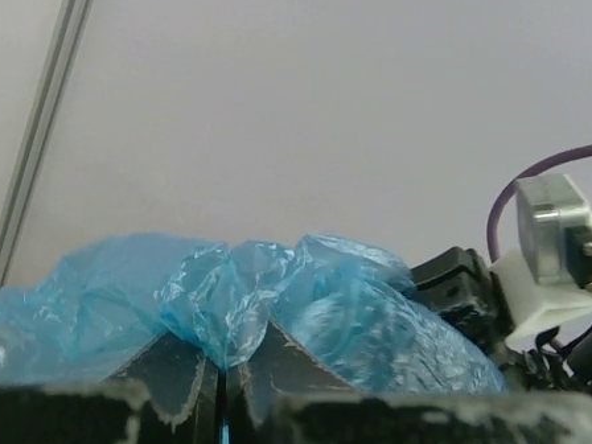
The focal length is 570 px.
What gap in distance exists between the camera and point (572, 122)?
66.2cm

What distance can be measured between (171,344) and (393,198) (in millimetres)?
664

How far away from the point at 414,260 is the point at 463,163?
0.139 metres

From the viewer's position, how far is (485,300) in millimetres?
285

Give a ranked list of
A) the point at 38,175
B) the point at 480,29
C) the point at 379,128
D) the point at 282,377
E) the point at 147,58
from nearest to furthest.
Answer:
the point at 282,377, the point at 480,29, the point at 379,128, the point at 147,58, the point at 38,175

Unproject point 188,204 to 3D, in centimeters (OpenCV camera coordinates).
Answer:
(-15.9, -2.6, 82.3)

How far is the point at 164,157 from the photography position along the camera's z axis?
81.1 cm

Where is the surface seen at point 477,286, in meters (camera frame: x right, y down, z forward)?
(0.088, 0.031, 0.292)

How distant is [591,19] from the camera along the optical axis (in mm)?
629

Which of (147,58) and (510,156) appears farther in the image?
(147,58)

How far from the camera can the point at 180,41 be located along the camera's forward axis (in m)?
0.754

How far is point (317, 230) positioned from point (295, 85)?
19.5 centimetres

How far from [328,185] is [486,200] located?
193 millimetres

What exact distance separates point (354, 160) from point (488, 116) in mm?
163

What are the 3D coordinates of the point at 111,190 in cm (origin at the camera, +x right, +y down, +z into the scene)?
(-28.4, -4.8, 85.0)

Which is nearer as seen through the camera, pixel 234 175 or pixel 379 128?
pixel 379 128

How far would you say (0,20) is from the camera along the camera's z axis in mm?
681

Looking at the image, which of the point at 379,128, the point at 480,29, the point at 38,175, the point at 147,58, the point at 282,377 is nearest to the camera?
the point at 282,377

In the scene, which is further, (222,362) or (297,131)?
(297,131)

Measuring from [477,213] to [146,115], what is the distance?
463 mm

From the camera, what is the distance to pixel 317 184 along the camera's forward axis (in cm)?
76.2

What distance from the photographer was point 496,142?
689 mm

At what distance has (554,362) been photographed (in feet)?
1.010
